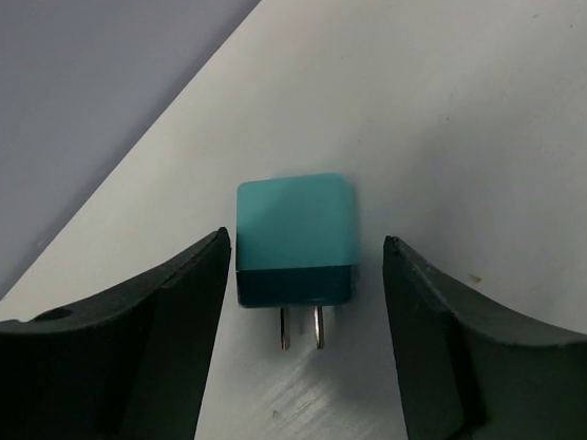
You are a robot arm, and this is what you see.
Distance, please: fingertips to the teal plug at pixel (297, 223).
Close to 1 centimetre.
